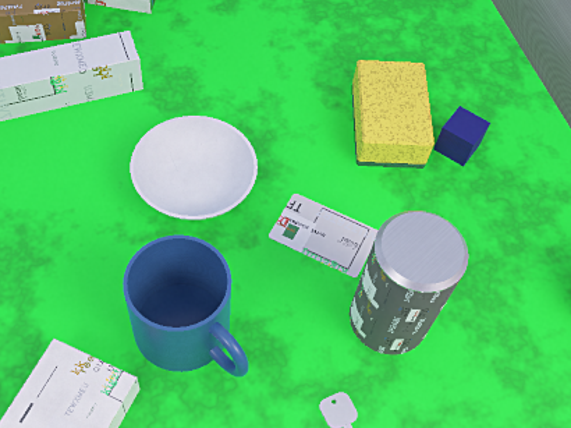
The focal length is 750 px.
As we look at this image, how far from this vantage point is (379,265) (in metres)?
0.523

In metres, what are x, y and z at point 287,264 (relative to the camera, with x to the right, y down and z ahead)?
(0.002, 0.044, 0.651)

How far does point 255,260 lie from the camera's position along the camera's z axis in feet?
2.136

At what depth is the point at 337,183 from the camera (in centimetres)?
70.2

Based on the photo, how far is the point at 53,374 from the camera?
551mm

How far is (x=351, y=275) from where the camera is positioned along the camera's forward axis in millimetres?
650

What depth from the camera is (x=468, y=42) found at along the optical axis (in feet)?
2.669

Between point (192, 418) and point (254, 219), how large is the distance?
0.190 m

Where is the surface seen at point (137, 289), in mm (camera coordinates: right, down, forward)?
(-117, 59, 583)

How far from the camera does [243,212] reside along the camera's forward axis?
676 mm

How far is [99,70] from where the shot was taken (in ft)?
2.303
